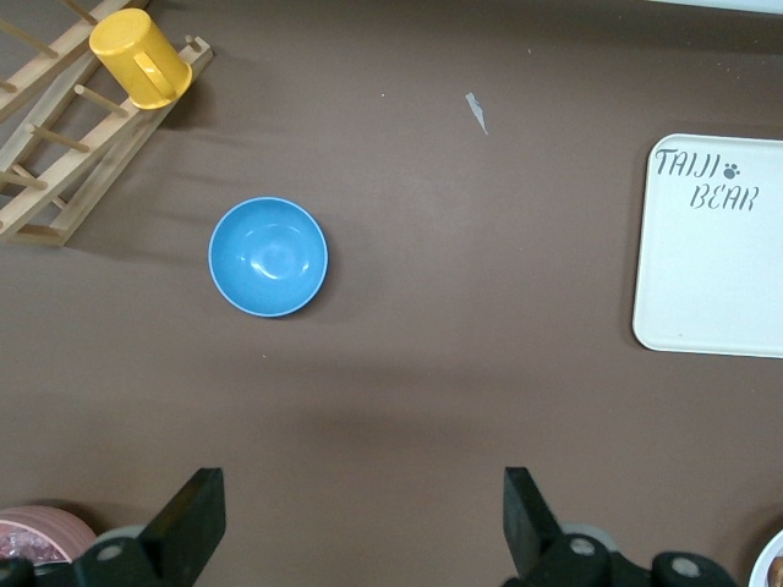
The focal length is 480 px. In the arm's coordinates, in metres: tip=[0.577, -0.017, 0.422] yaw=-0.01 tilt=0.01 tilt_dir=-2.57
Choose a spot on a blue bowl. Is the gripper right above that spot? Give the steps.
Blue bowl: pixel (267, 245)
Where the gripper would land: (391, 316)
Gap right in the picture ≈ -0.147 m
Gap up in the picture ≈ 0.091 m
Picture right, in the arm's axes = (cos(yaw), sin(yaw)) = (cos(-0.01), sin(-0.01)) = (1.000, -0.010)
Picture up, in the arm's axes = (-sin(yaw), cos(yaw)) = (0.010, 1.000)
Move = gap right × picture right + gap up × picture up = -0.147 × (1.000, -0.010) + 0.091 × (0.010, 1.000) = (-0.146, 0.092) m
Goal = tip + move = (0.577, -0.017) + (-0.146, 0.092) = (0.431, 0.075) m
Length of the move = √((-0.146)² + 0.092²) = 0.173 m
Lined up (within 0.02 m)? 0.173 ≥ 0.02, so no
